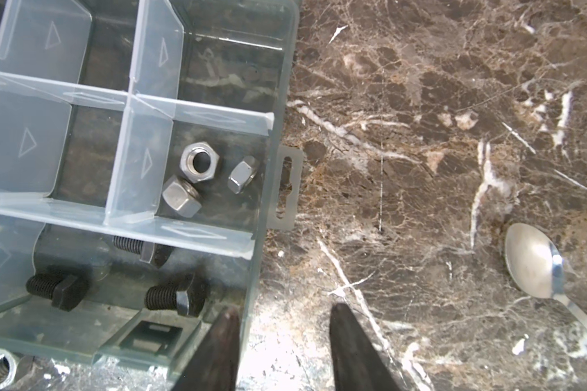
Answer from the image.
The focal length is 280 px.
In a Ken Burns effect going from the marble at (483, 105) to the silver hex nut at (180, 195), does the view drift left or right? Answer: left
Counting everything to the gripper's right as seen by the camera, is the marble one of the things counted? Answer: yes
